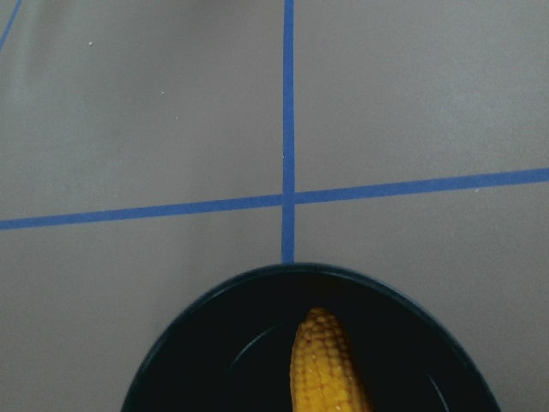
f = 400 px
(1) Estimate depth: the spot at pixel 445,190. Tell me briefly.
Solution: 28.5 cm or so.
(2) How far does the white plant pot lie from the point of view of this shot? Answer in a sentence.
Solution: I don't see a white plant pot.
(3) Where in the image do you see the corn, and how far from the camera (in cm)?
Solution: 326,370, 22.2 cm
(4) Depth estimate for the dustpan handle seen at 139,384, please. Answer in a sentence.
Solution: I can't spot any dustpan handle.
